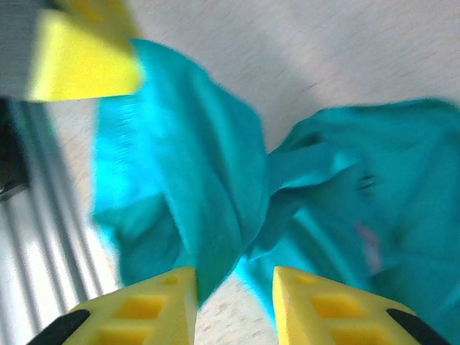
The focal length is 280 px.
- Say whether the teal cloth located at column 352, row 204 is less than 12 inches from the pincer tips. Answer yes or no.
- yes
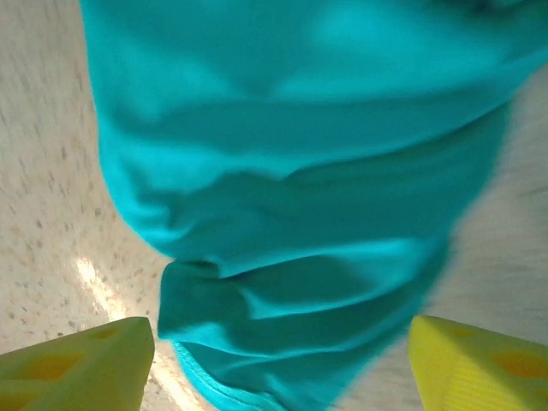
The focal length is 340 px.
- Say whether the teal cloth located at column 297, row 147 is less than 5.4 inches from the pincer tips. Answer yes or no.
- yes
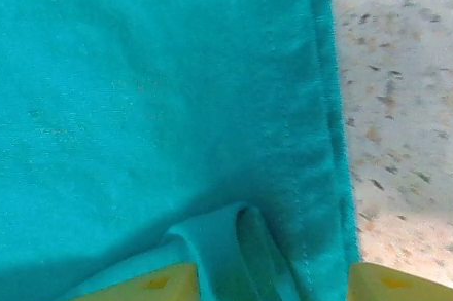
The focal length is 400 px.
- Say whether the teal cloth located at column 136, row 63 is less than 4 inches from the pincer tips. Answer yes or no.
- yes
